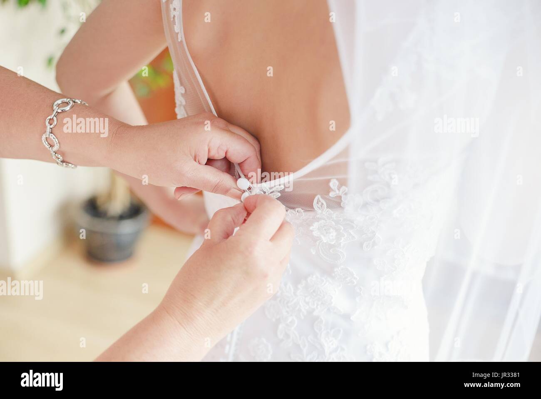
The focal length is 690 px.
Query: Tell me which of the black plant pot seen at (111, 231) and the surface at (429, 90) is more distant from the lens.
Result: black plant pot seen at (111, 231)
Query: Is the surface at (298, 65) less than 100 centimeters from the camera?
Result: Yes.
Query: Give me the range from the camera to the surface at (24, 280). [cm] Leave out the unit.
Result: 171.1
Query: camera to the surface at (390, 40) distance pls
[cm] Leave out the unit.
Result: 63.5
